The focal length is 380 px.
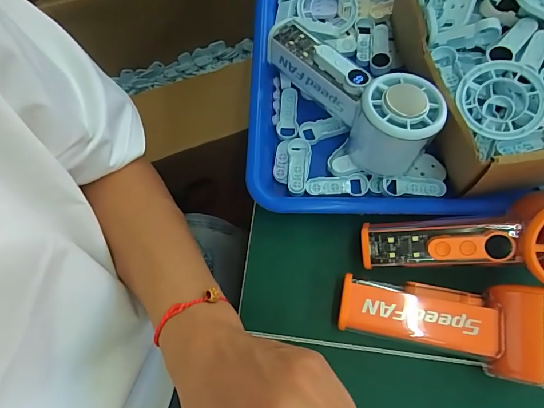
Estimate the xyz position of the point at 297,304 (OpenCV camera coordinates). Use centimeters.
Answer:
(2.0, 7.8, 29.6)

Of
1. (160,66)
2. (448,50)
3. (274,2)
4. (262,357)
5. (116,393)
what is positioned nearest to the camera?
(262,357)

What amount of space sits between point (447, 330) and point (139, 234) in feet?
0.707

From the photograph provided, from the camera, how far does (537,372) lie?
22.3cm

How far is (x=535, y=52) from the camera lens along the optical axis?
266 millimetres

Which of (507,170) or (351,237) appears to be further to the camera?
(351,237)

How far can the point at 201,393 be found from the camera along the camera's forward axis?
19.8cm

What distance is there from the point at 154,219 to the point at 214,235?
20.8 cm

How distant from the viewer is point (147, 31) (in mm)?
927

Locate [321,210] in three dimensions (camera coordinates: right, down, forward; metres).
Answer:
(0.038, 0.005, 0.289)

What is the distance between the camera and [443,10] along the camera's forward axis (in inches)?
11.11

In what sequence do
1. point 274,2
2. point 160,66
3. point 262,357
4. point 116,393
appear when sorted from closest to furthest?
point 262,357, point 116,393, point 274,2, point 160,66

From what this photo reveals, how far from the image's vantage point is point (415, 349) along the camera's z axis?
0.913ft

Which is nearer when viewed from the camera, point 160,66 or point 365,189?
point 365,189

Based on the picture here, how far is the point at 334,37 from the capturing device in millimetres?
345

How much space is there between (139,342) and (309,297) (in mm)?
130

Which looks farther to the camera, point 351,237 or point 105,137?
point 351,237

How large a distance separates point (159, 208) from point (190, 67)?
65.1 cm

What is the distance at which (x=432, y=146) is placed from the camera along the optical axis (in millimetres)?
313

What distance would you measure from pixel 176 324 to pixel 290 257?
0.110 metres

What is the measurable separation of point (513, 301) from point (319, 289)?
0.127 metres

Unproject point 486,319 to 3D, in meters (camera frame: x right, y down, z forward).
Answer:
(0.138, 0.074, 0.246)

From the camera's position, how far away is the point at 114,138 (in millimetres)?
265
